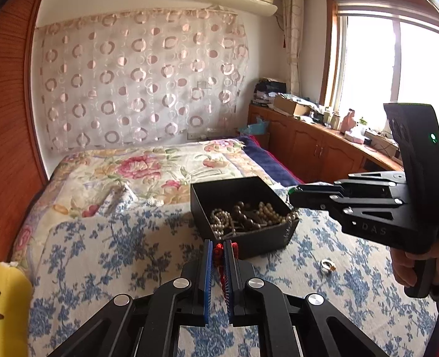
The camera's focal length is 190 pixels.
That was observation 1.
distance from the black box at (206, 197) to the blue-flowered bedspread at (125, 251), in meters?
0.157 meters.
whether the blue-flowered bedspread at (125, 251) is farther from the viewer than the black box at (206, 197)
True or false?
False.
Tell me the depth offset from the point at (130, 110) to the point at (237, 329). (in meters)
-1.575 meters.
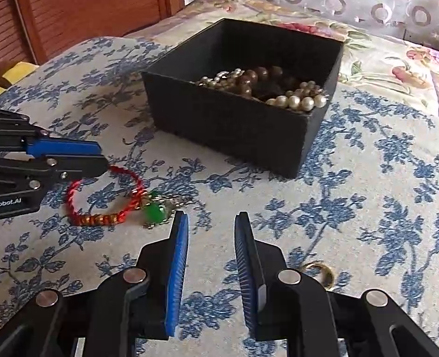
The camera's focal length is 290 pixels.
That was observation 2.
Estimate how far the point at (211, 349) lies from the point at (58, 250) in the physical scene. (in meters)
0.116 meters.
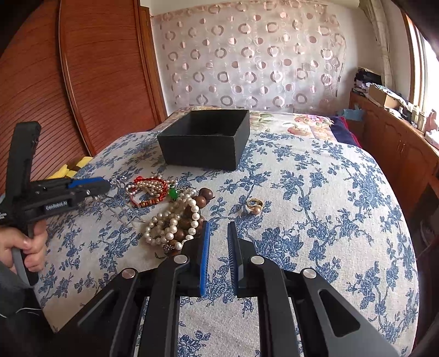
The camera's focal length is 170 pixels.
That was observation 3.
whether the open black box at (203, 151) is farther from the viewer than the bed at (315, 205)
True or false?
True.
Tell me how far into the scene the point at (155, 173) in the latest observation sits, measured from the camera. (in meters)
0.271 meters.
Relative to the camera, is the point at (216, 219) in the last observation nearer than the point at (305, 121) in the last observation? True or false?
True.
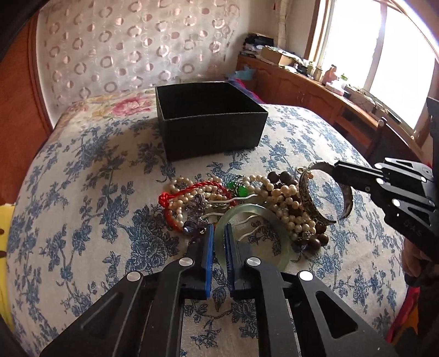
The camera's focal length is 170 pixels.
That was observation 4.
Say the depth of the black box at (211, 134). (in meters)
0.185 meters.
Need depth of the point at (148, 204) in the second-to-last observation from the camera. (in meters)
0.213 meters.
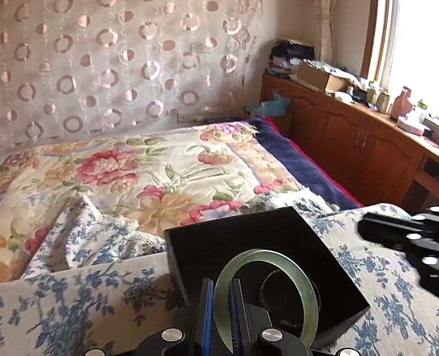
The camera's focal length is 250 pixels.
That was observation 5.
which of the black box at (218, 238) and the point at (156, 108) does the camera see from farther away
The point at (156, 108).
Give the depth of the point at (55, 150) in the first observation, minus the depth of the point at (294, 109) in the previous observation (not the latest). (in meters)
1.143 meters.
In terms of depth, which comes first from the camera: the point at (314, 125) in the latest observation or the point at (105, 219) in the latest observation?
The point at (105, 219) in the latest observation.
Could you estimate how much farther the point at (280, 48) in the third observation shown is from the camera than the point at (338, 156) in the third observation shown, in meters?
1.088 meters.
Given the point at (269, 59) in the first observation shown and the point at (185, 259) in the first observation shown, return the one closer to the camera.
The point at (185, 259) in the first observation shown.
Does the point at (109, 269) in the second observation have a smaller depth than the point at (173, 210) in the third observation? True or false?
True.
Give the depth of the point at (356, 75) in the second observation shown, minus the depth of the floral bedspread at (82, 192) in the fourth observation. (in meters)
0.661 meters.
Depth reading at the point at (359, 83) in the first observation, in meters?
1.376 meters.
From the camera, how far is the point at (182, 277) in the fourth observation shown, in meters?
0.067 meters.
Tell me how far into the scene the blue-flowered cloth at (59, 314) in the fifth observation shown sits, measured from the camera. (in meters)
0.172 meters.
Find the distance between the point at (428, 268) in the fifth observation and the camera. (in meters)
0.099 meters.
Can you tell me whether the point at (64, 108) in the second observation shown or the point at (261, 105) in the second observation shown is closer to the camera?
The point at (261, 105) in the second observation shown.
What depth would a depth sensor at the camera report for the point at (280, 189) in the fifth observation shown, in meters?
0.888 meters.
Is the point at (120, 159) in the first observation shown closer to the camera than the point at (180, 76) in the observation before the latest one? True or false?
True.
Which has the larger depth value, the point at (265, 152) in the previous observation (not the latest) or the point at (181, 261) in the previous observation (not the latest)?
The point at (265, 152) in the previous observation (not the latest).
